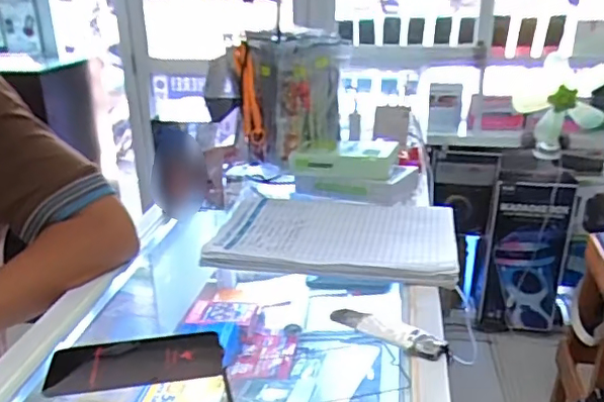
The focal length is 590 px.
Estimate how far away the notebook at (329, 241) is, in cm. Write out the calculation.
Edge pixels: (203, 246), (458, 265)
Actual span across the line of sight ≈ 32.6 cm
Span in pixels = sqrt((458 - 203)^2 + (265 - 246)^2) = 256 px
Distance = focal length * actual span / span in pixels = 590 * 32.6 / 256 = 75.1 cm
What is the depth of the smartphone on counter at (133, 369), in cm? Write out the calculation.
Edge pixels: (46, 374), (224, 352)
Actual span across the line of sight ≈ 16.5 cm
Span in pixels = sqrt((224 - 46)^2 + (374 - 352)^2) = 179 px
Distance = focal length * actual span / span in pixels = 590 * 16.5 / 179 = 54.4 cm
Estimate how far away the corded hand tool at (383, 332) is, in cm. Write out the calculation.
Edge pixels: (340, 309), (448, 355)
Actual span across the line of sight ≈ 11.2 cm
Span in pixels = sqrt((448 - 340)^2 + (355 - 309)^2) = 117 px
Distance = focal length * actual span / span in pixels = 590 * 11.2 / 117 = 56.5 cm
